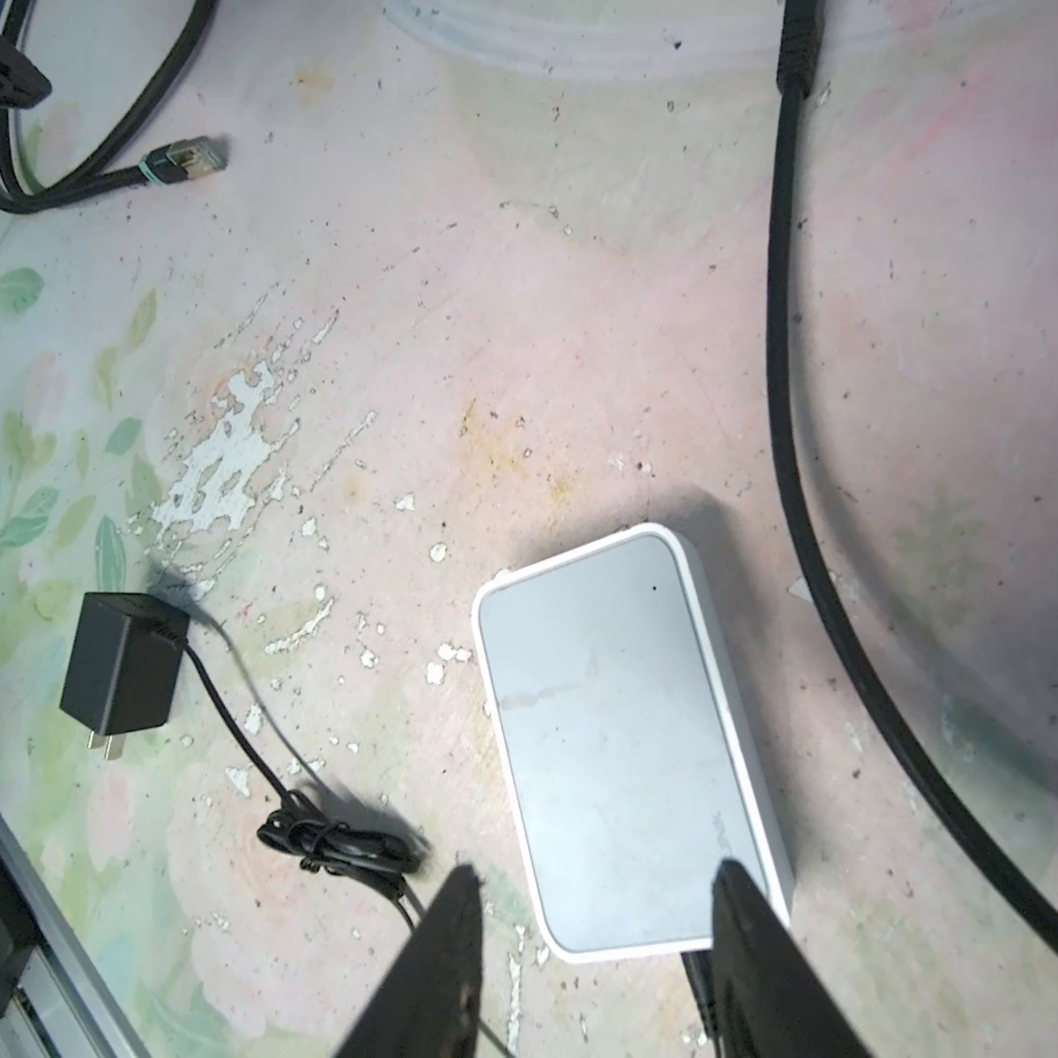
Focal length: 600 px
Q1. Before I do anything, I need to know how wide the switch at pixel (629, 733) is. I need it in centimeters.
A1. 7.1 cm

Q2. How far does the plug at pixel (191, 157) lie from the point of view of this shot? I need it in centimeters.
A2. 27.7 cm

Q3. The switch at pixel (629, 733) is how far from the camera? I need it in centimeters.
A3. 16.3 cm

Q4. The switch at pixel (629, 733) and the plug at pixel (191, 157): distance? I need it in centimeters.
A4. 31.4 cm

